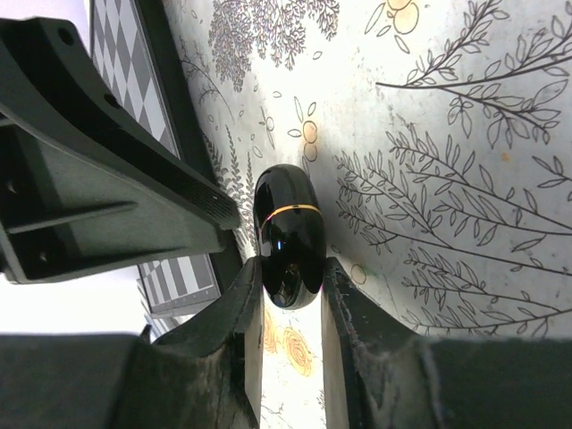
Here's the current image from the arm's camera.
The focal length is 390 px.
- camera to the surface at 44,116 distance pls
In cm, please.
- 13.9 centimetres.
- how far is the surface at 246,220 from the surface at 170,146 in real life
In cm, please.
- 7.5 centimetres.
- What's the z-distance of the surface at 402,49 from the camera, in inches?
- 4.2 inches.
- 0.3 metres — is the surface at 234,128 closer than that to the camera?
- Yes.
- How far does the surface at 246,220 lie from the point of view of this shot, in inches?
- 8.9 inches.
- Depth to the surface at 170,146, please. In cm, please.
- 25.1 centimetres.
